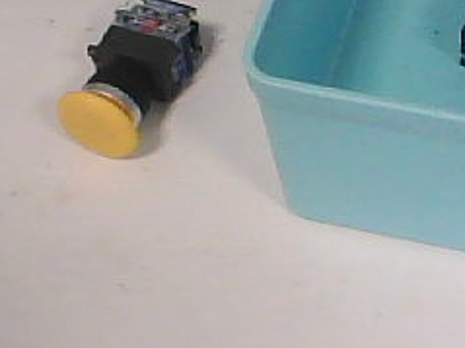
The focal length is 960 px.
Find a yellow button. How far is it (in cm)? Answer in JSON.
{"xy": [94, 119], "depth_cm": 42.0}
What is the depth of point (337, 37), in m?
0.470
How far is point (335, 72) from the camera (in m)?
0.465
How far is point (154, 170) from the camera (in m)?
0.435
